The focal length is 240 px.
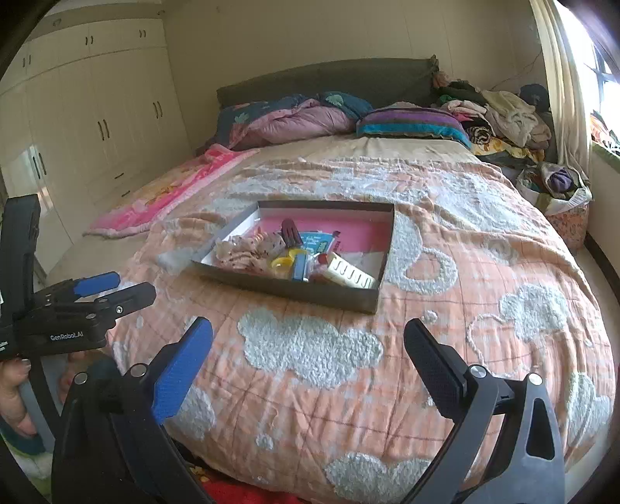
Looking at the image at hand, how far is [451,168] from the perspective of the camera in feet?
2.076

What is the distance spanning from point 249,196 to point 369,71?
180.8cm

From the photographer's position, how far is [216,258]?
0.415 meters

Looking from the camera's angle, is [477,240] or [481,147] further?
[481,147]

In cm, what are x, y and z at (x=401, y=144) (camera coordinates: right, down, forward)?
(43.4, -50.9, 96.2)

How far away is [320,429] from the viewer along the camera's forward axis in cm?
18.2

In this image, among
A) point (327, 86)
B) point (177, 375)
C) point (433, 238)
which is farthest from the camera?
point (327, 86)

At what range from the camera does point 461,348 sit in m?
0.207

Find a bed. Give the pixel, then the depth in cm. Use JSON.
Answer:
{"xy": [445, 248], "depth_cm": 33.3}

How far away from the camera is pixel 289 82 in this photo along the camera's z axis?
5.864 feet

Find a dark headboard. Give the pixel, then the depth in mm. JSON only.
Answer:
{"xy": [329, 83], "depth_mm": 1695}

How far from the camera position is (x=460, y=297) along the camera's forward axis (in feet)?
0.840

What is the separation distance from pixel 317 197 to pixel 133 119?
255.3 cm

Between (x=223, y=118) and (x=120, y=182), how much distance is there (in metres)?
1.387

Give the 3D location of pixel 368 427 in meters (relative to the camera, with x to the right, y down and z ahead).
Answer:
(0.057, 0.162, 0.175)

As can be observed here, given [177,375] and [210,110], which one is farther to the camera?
[210,110]

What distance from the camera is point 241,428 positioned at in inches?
7.65

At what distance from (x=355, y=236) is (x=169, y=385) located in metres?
0.373

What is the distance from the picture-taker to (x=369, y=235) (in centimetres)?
40.2
